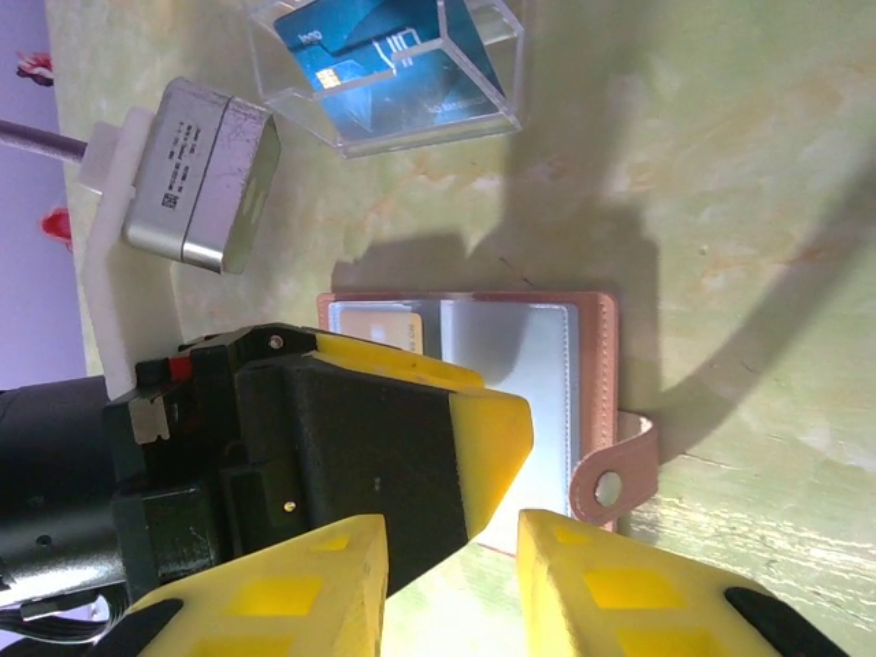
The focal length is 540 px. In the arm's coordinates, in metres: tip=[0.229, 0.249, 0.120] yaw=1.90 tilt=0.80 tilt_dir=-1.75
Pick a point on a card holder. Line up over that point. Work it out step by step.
Card holder: pixel (485, 331)
Where the gripper would land: (655, 426)
Offset right in the picture ≈ -0.064 m
Offset up in the picture ≈ 0.027 m
Picture right, in the arm's axes = (cos(yaw), sin(yaw)) = (cos(1.90), sin(1.90)) = (-0.323, 0.946)
Picture up, in the arm's axes = (-sin(yaw), cos(yaw)) = (-0.946, -0.323)
Move = offset right * picture right + offset up * picture up = -0.064 * (-0.323, 0.946) + 0.027 * (-0.946, -0.323) = (-0.005, -0.069) m
New position = tip + move = (0.229, 0.249) + (-0.005, -0.069) = (0.224, 0.180) m
Length of the move = sqrt((-0.005)^2 + (-0.069)^2) = 0.069 m
Already lined up (within 0.02 m)? 0.069 >= 0.02, so no
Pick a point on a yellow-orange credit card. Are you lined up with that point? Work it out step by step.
Yellow-orange credit card: pixel (388, 327)
Where the gripper would land: (655, 426)
Offset right in the picture ≈ -0.116 m
Offset up in the picture ≈ 0.027 m
Picture right, in the arm's axes = (cos(yaw), sin(yaw)) = (cos(1.90), sin(1.90)) = (-0.323, 0.946)
Picture up, in the arm's axes = (-sin(yaw), cos(yaw)) = (-0.946, -0.323)
Move = offset right * picture right + offset up * picture up = -0.116 * (-0.323, 0.946) + 0.027 * (-0.946, -0.323) = (0.012, -0.118) m
New position = tip + move = (0.229, 0.249) + (0.012, -0.118) = (0.241, 0.131) m
Length of the move = sqrt(0.012^2 + (-0.118)^2) = 0.119 m
Lined up (within 0.02 m)? 0.119 >= 0.02, so no
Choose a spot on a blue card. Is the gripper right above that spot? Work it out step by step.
Blue card: pixel (342, 41)
Where the gripper would land: (655, 426)
Offset right in the picture ≈ -0.107 m
Offset up in the picture ≈ 0.138 m
Picture right, in the arm's axes = (cos(yaw), sin(yaw)) = (cos(1.90), sin(1.90)) = (-0.323, 0.946)
Picture up, in the arm's axes = (-sin(yaw), cos(yaw)) = (-0.946, -0.323)
Move = offset right * picture right + offset up * picture up = -0.107 * (-0.323, 0.946) + 0.138 * (-0.946, -0.323) = (-0.096, -0.146) m
New position = tip + move = (0.229, 0.249) + (-0.096, -0.146) = (0.133, 0.103) m
Length of the move = sqrt((-0.096)^2 + (-0.146)^2) = 0.175 m
Lined up (within 0.02 m)? 0.175 >= 0.02, so no
